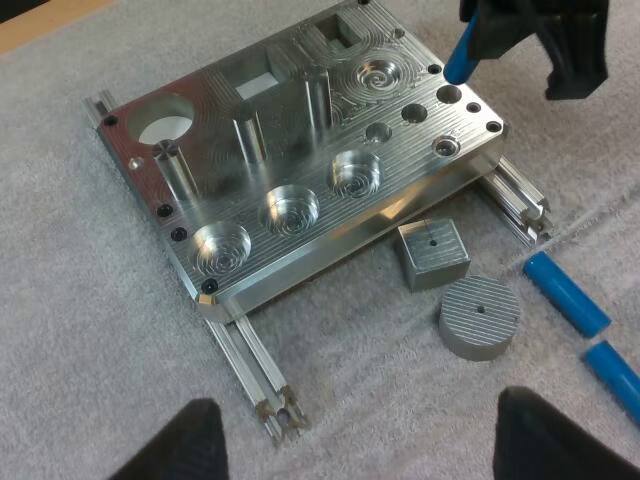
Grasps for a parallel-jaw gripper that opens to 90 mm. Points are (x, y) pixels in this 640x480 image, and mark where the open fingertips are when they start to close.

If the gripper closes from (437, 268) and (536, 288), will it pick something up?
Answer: No

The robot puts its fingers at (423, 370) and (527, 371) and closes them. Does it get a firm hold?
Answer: No

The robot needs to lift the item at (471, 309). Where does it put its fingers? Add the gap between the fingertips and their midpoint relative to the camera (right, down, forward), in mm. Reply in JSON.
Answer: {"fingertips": [[424, 304], [528, 342]], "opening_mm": 71, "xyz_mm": [95, 48, 407]}

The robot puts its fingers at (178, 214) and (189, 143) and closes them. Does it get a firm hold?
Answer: Yes

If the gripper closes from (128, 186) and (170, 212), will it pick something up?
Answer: No

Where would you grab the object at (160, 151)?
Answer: [[150, 190], [206, 166]]

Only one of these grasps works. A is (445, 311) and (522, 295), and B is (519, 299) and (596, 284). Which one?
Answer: B

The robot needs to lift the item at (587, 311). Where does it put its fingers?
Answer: [[540, 311], [584, 282]]

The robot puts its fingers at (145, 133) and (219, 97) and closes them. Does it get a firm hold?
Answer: No

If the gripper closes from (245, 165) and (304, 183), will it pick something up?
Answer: No

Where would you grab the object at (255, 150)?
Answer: [[224, 150], [278, 136]]

